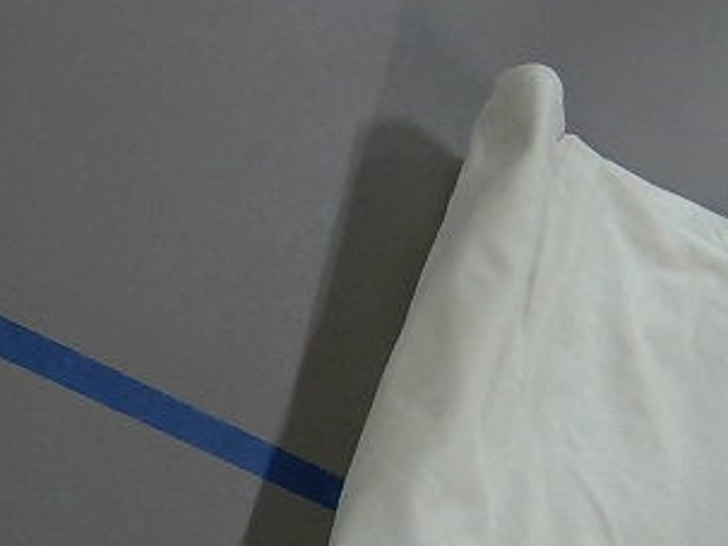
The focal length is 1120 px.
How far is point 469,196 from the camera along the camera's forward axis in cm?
36.3

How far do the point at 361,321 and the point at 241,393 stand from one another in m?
0.05

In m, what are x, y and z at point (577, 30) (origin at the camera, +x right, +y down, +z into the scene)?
(0.079, -0.090, 0.419)

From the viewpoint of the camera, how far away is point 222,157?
331 mm

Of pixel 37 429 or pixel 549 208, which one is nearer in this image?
pixel 37 429

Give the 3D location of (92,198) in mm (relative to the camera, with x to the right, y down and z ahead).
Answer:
(-76, -21, 307)

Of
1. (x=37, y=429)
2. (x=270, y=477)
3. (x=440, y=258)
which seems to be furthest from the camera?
(x=440, y=258)

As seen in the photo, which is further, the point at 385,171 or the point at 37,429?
the point at 385,171

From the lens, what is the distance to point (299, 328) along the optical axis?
1.115 feet

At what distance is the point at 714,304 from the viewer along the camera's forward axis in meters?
0.42

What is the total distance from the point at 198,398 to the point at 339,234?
71 mm

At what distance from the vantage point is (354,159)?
0.36m

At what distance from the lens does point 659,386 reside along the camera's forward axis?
1.353ft

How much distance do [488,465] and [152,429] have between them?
0.10 metres

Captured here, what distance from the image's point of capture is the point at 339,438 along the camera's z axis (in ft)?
1.13

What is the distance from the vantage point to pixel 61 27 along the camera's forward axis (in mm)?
307

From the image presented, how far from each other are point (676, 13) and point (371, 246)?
176 millimetres

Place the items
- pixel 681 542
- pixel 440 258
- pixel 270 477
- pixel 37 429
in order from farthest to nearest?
pixel 681 542, pixel 440 258, pixel 270 477, pixel 37 429

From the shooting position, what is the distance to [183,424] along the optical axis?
0.31 metres

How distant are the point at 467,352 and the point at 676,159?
5.68 inches

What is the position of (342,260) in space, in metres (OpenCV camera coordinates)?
(-0.007, -0.004, 0.351)

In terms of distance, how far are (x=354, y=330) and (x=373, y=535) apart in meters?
0.07

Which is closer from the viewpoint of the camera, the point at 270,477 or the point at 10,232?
the point at 10,232
